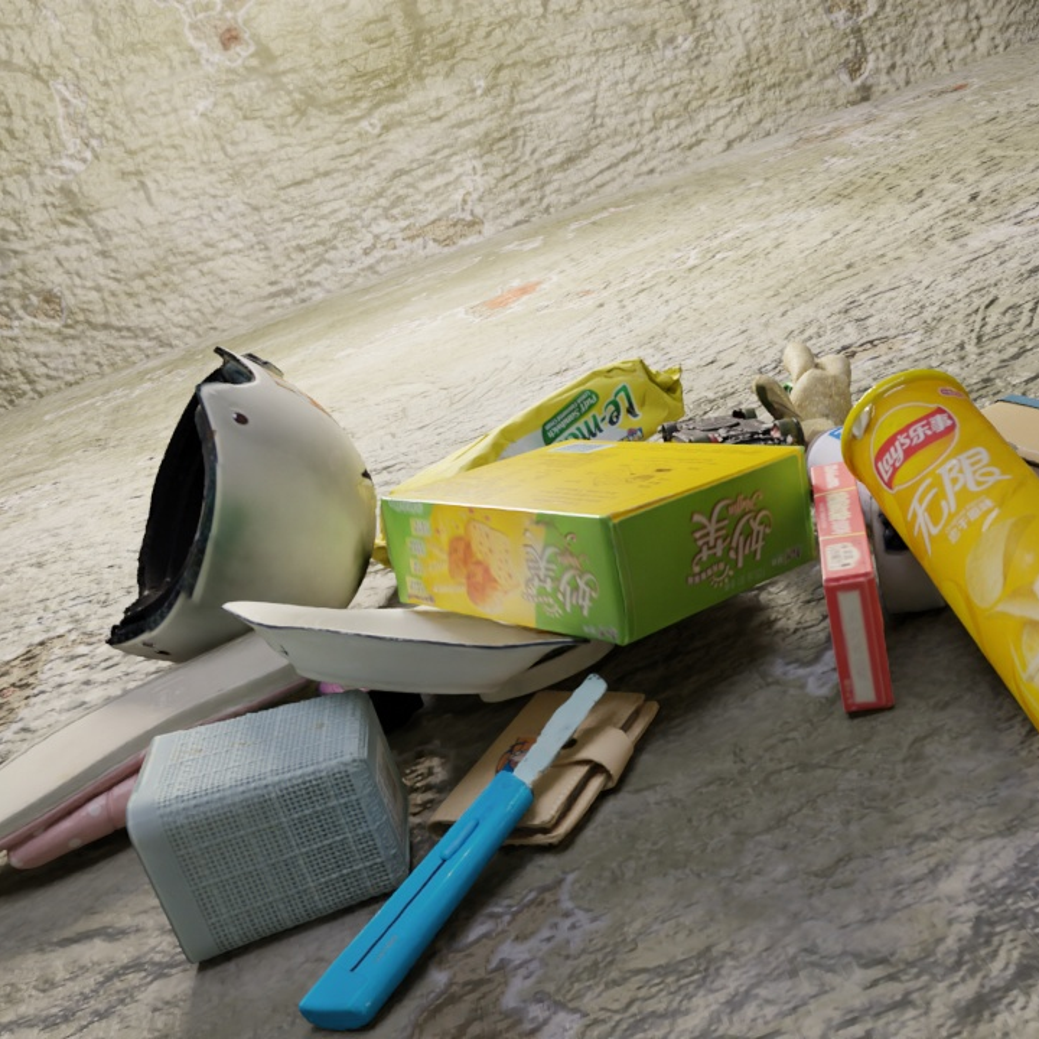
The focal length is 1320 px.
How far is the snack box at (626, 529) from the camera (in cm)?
76.4
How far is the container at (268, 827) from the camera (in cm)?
65.1
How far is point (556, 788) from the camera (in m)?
0.665
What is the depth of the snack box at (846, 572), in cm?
69.6
